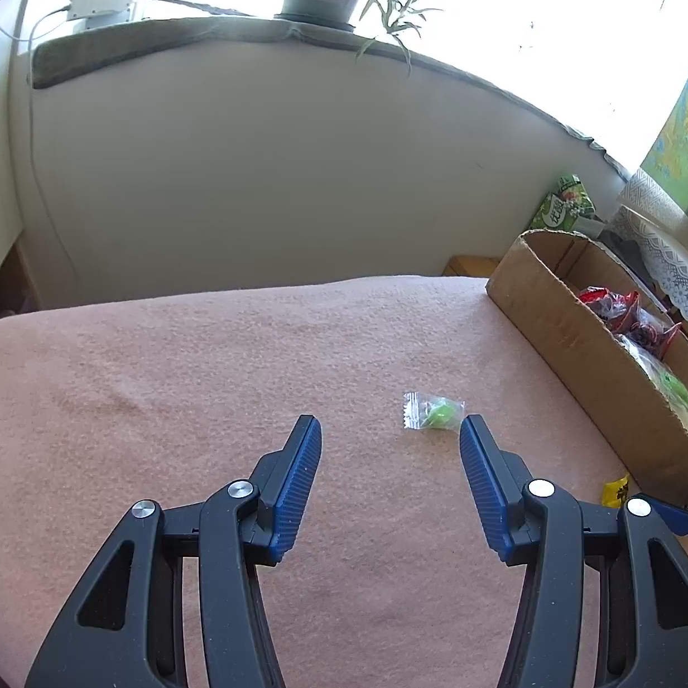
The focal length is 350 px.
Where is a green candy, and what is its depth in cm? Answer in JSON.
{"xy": [436, 414], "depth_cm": 18.2}
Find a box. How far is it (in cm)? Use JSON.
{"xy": [592, 354], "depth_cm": 21.2}
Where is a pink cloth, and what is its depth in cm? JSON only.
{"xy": [173, 383], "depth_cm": 15.0}
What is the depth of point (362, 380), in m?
0.193
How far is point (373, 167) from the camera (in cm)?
57.8
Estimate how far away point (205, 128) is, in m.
0.392
